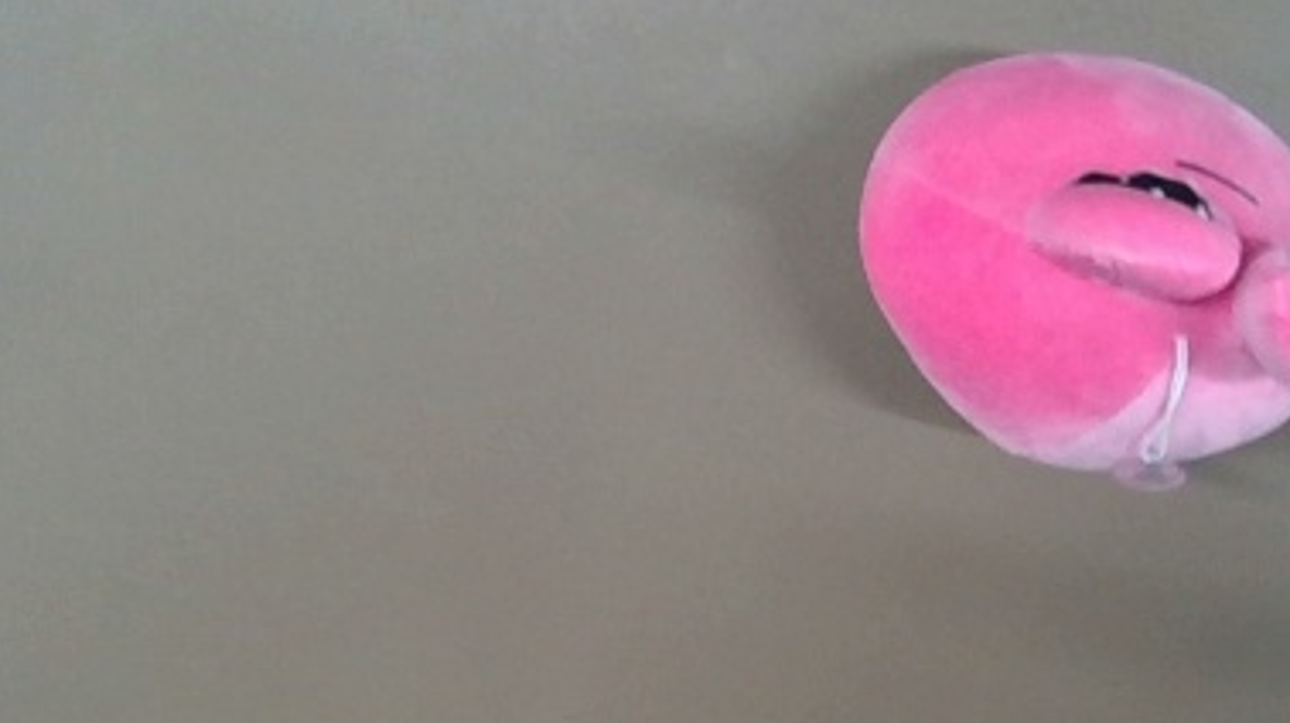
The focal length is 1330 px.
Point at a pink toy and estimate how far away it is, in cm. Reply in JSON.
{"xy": [1107, 264], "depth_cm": 39.7}
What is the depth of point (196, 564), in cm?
65.7
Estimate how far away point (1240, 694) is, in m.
0.617
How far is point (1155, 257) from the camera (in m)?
0.391
